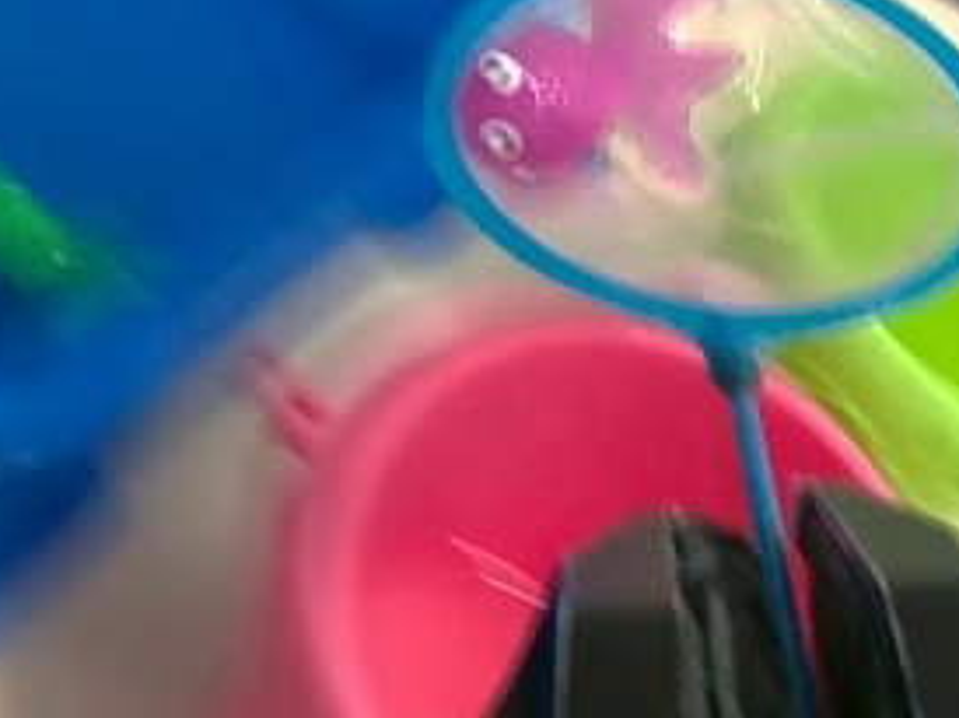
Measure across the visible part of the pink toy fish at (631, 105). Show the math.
Physical span ≈ 2.8 cm
Endpoints: (554, 26), (698, 174)
Apparent span = √((698 - 554)² + (174 - 26)²) = 206 px
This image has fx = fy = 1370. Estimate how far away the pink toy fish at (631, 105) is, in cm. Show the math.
Depth = focal length · physical span / apparent span = 1370 · 2.8 / 206 = 18.6 cm
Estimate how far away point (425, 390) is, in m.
0.223
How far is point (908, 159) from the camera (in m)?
0.183
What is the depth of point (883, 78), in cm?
19.2
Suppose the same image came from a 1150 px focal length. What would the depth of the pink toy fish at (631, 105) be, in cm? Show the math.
Depth = focal length · physical span / apparent span = 1150 · 2.8 / 206 = 15.6 cm
